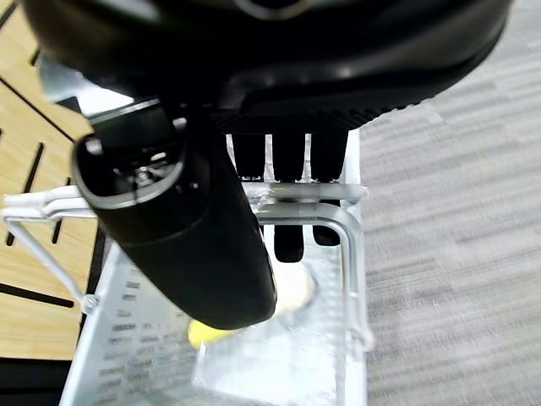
<question>What's the depth to the spot at pixel (268,304)? Answer in inches. A rough figure will do.</question>
<answer>3</answer>
<question>Length of the straight line joining the spot at pixel (468,324) and the spot at pixel (397,353)? Answer in inches. A rough figure will do.</question>
<answer>6</answer>
<question>Which has the larger distance to the camera, the spot at pixel (439,168) or the spot at pixel (236,180)?</question>
<answer>spot at pixel (439,168)</answer>
<question>What depth does the camera see the spot at pixel (397,353) at? Answer in inches. A rough figure will do.</question>
<answer>20</answer>
<question>how far away is the spot at pixel (409,150) from the camera in this shot
Answer in inches. A rough figure will do.</question>
<answer>30</answer>
